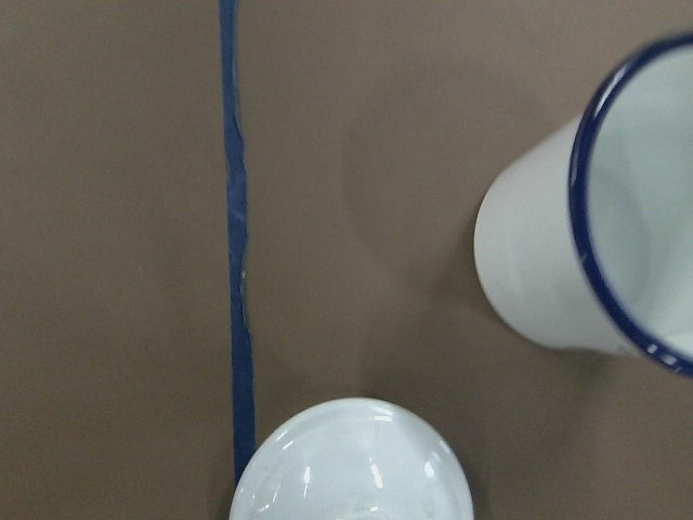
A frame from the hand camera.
Distance of the surface at (225, 187) from the lens? I need it in m. Answer in JSON. -> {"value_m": 0.24}
Distance of the surface at (21, 456) from the lens? I need it in m. Answer in JSON. -> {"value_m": 0.22}
Distance of the surface at (167, 306) from the lens? I need it in m. Answer in JSON. -> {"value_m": 0.23}
